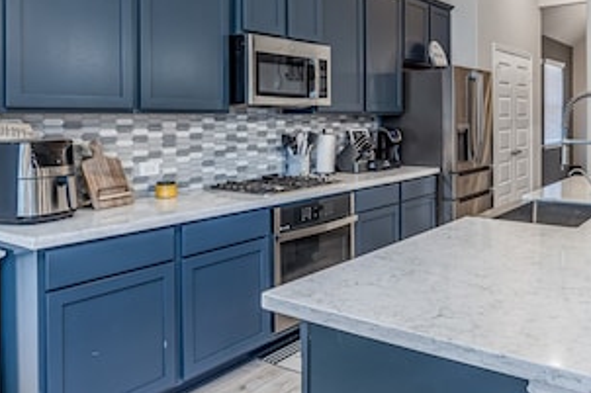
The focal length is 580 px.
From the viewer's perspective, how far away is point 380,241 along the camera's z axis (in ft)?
12.9

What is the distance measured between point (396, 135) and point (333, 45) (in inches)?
43.5

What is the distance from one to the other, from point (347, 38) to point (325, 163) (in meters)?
0.91

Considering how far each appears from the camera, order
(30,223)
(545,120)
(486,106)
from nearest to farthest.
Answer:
1. (30,223)
2. (486,106)
3. (545,120)

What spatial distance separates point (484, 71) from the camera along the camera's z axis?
4.94 metres

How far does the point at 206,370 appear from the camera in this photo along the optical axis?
285 cm

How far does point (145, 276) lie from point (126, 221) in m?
0.25

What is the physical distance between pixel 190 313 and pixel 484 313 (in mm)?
1785

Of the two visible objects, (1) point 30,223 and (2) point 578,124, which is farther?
(2) point 578,124

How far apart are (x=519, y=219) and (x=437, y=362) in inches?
51.1

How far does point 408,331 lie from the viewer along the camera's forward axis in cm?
112

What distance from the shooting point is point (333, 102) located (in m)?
3.99

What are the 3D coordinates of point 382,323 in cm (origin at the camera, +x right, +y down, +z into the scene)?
(18, 25, 117)

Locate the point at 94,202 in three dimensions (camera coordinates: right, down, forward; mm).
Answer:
(-875, 9, 2757)

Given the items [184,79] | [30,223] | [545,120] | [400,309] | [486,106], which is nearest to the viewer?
[400,309]

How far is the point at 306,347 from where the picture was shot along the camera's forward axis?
1.43 m

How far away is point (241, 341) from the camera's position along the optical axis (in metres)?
3.01

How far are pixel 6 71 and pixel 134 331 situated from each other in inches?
44.8

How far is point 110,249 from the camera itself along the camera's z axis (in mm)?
2415

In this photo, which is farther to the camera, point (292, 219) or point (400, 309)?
point (292, 219)

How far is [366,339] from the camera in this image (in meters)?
1.31

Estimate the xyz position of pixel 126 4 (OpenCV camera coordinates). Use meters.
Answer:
(-0.76, -0.88, 2.68)
